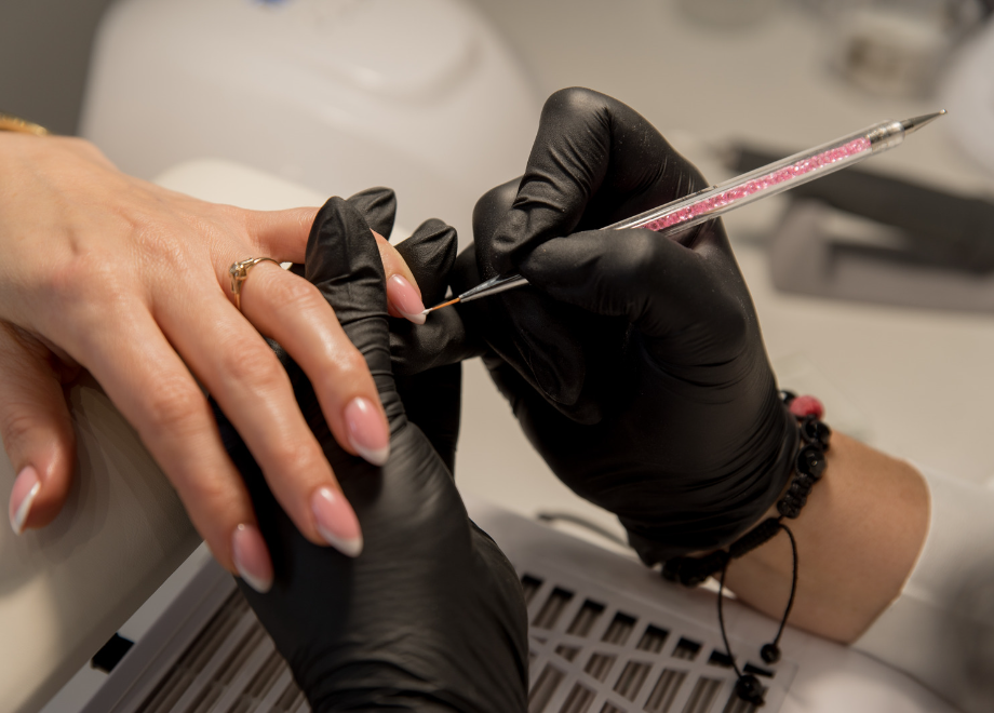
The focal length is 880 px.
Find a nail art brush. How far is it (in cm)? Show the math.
Location: (746, 191)
Opposite edges: (421, 312), (944, 113)
Span in pixels = sqrt((944 - 421)^2 + (312 - 113)^2) = 560 px
True span: about 16.4 cm
Depth = focal length * true span / span in pixels = 880 * 16.4 / 560 = 25.8 cm
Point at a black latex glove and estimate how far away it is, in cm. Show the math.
Location: (628, 335)
Opposite edges: (547, 102), (715, 546)
Span in pixels = sqrt((715 - 547)^2 + (546 - 102)^2) = 475 px
True span: about 15.2 cm
Depth = focal length * true span / span in pixels = 880 * 15.2 / 475 = 28.2 cm
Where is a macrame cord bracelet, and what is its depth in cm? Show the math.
Location: (764, 534)
Opposite edges: (736, 691), (816, 400)
Span in pixels = sqrt((816 - 736)^2 + (691 - 400)^2) = 302 px
True span: about 10.4 cm
Depth = focal length * true span / span in pixels = 880 * 10.4 / 302 = 30.3 cm
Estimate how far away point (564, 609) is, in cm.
29.6
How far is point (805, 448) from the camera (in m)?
0.310
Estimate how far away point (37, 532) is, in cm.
23.5
